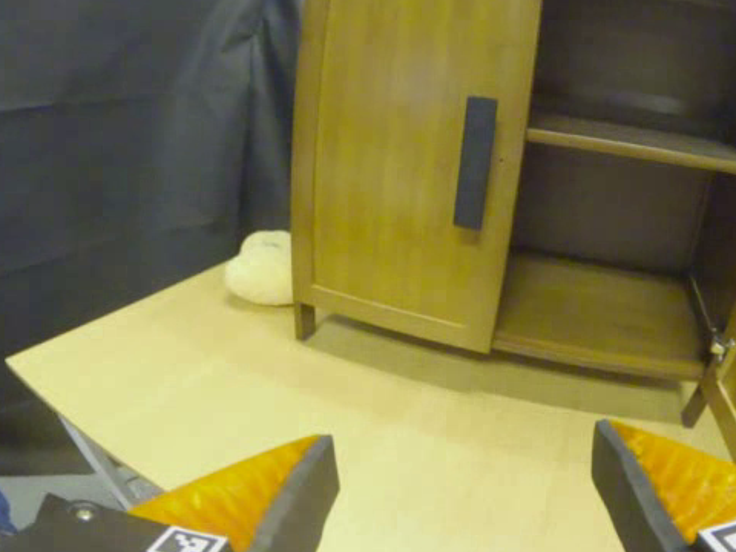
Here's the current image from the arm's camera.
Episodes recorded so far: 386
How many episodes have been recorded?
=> 386 episodes
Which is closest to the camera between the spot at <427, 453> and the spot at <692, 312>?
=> The spot at <427, 453>.
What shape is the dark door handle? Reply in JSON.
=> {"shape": "rectangular bar"}
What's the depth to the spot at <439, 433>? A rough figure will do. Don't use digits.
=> Twenty-two inches.
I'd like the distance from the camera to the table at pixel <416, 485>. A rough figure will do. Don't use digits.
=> Nineteen inches.
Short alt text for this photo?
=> Wooden cabinet on table, one side open
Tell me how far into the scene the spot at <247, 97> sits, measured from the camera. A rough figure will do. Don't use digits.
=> Fifty-one inches.
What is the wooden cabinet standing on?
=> The wooden cabinet is standing on a light-coloured table.
